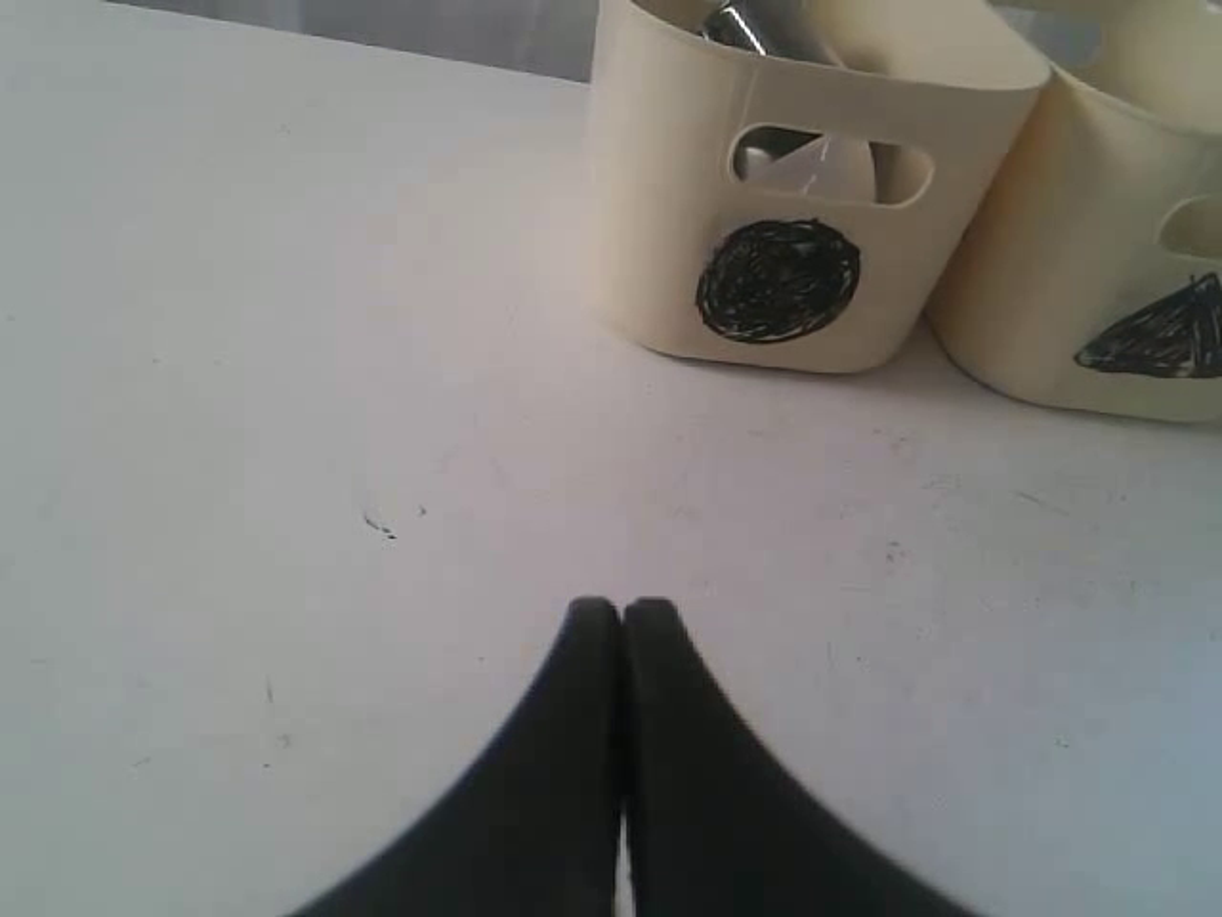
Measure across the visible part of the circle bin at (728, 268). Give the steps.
Physical span ≈ 15.5 cm
Edge pixels: (594, 186), (986, 186)
Apparent span = 986 − 594 = 392 px
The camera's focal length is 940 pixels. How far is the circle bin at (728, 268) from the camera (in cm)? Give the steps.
Distance from the camera = focal length × physical span ÷ apparent span = 940 × 15.5 ÷ 392 = 37.2 cm
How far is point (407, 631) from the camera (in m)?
0.279
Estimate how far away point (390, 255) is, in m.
0.455
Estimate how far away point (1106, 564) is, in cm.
36.5
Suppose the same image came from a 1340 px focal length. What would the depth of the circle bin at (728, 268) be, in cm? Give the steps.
Distance from the camera = focal length × physical span ÷ apparent span = 1340 × 15.5 ÷ 392 = 53.0 cm
